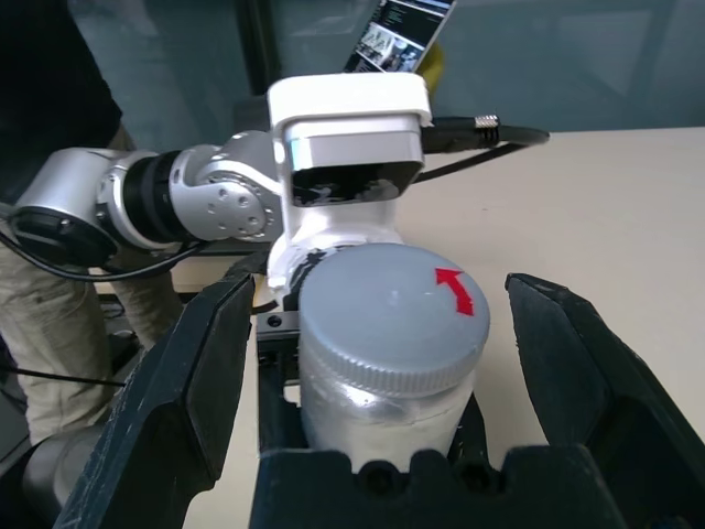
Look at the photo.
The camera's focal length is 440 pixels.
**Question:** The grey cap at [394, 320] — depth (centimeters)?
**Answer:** 9.9cm

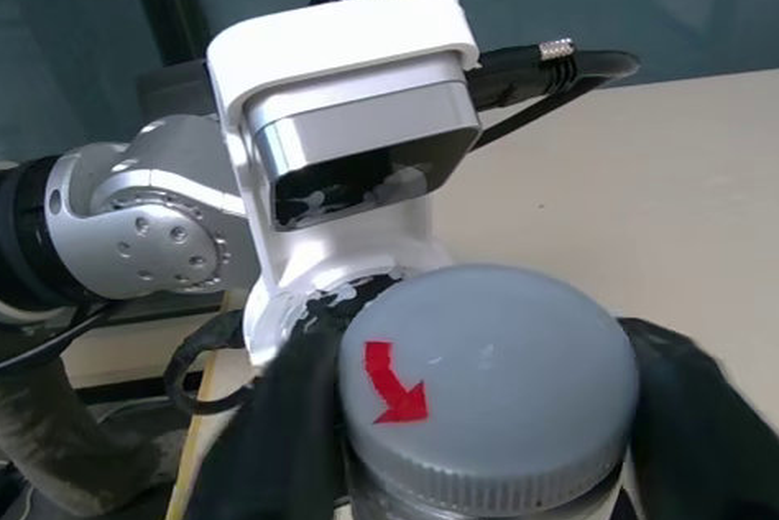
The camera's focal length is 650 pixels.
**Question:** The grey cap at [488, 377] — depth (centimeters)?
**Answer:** 9.9cm

